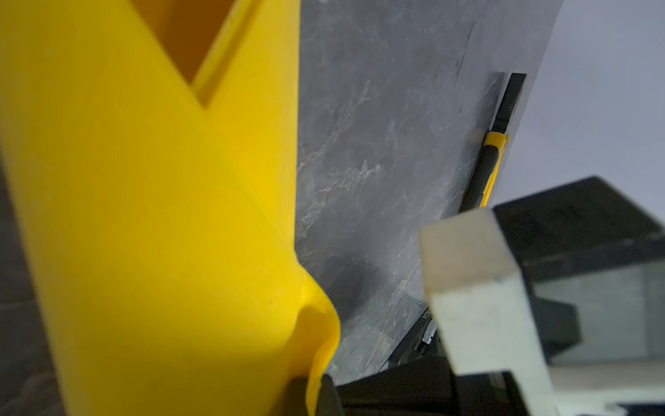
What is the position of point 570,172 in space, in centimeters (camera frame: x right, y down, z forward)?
(38.0, -5.1, 52.2)

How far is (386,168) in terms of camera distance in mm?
160

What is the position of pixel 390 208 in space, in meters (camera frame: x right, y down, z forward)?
(0.034, 0.001, 0.182)

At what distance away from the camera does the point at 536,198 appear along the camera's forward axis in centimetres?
8.3

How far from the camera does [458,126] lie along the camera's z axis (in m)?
0.238

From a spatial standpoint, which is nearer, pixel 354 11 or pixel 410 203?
pixel 354 11

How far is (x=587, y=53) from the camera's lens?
0.471 metres

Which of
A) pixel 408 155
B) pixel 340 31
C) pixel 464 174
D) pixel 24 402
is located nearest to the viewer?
pixel 24 402

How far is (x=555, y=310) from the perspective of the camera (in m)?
0.066

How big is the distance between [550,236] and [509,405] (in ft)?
0.263

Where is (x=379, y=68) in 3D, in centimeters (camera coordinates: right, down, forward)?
(1.8, -5.2, 12.6)

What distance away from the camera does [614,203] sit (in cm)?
7.2

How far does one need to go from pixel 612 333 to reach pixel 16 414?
0.410 feet

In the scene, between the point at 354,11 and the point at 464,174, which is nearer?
the point at 354,11

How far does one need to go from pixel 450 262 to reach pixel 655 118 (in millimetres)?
569

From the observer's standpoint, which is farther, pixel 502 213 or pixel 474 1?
pixel 474 1

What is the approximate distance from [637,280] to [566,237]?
12 millimetres

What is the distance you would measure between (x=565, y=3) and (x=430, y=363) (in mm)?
553

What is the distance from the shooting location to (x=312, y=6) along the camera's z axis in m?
0.088

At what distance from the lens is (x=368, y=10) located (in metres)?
0.110

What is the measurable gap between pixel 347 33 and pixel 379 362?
10.26 inches

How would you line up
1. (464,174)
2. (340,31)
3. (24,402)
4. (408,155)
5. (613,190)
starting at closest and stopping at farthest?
(24,402) → (613,190) → (340,31) → (408,155) → (464,174)

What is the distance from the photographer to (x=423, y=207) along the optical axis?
0.234 metres
